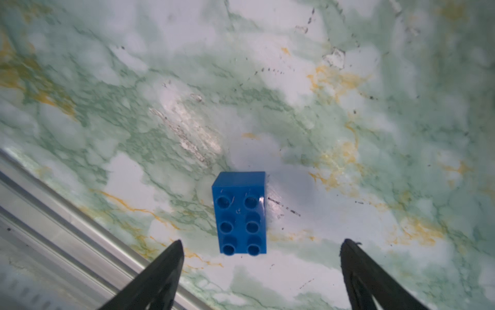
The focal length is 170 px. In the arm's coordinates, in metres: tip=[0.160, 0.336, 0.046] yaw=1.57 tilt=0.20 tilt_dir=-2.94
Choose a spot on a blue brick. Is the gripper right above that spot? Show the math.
Blue brick: pixel (238, 188)
Where the gripper would land: (259, 231)
Offset right in the picture ~ -0.012 m
Offset up in the picture ~ 0.026 m
Picture right, in the arm's axes = (cos(yaw), sin(yaw)) = (cos(1.57), sin(1.57)) = (0.001, 1.000)
Picture up, in the arm's axes = (-sin(yaw), cos(yaw)) = (-1.000, 0.001)
Move = offset right * picture right + offset up * picture up = -0.012 * (0.001, 1.000) + 0.026 * (-1.000, 0.001) = (-0.026, -0.012) m
Goal = tip + move = (0.160, 0.336) + (-0.026, -0.012) = (0.134, 0.324) m
Length of the move = sqrt((-0.026)**2 + (-0.012)**2) = 0.029 m
Lined up (within 0.02 m)? 0.029 >= 0.02, so no
